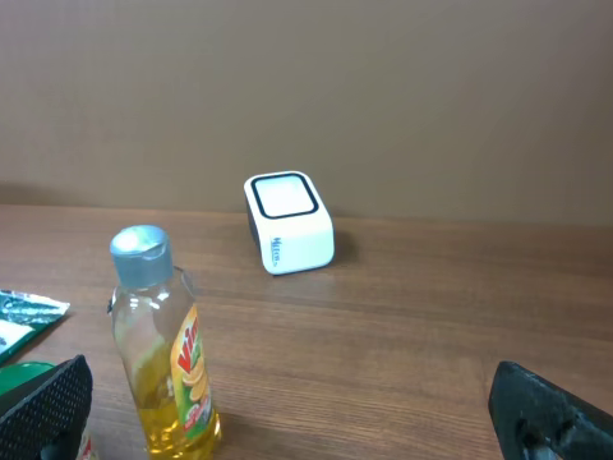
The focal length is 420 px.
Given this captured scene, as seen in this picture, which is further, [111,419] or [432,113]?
[432,113]

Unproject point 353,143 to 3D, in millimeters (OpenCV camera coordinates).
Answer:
(65, -121, 583)

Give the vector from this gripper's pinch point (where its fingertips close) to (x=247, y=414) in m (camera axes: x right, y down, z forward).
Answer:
(-0.042, 0.106, 0.218)

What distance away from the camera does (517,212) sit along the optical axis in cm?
58.9

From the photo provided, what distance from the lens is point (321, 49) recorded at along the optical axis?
533 mm

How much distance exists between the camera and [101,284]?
486 millimetres

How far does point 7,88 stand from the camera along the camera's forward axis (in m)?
0.639

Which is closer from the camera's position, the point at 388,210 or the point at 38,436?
the point at 38,436

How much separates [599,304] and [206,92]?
21.27 inches

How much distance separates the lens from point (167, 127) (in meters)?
0.621

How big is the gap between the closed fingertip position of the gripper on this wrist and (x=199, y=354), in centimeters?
17.4

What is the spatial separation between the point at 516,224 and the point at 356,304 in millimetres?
304

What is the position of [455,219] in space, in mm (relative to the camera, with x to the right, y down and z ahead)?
(215, -16, 609)

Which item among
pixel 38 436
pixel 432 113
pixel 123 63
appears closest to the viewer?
pixel 38 436

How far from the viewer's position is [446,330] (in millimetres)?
397

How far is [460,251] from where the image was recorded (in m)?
0.530

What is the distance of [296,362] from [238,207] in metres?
0.350

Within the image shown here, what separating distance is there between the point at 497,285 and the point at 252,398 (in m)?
0.294

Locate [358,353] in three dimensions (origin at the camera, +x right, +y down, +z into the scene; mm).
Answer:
(46, 110, 373)

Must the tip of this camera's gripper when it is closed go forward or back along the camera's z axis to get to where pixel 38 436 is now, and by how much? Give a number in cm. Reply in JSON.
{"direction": "back", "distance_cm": 2.0}

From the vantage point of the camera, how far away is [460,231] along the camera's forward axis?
1.891ft

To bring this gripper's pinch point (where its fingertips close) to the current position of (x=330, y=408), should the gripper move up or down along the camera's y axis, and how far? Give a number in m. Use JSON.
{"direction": "down", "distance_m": 0.102}

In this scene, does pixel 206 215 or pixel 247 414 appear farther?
pixel 206 215

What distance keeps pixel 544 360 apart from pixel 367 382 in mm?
155

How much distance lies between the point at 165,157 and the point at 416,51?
1.303ft

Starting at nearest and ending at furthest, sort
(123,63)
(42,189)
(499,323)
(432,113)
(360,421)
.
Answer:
(360,421) < (499,323) < (432,113) < (123,63) < (42,189)

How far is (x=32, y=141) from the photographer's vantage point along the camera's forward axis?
67.6 centimetres
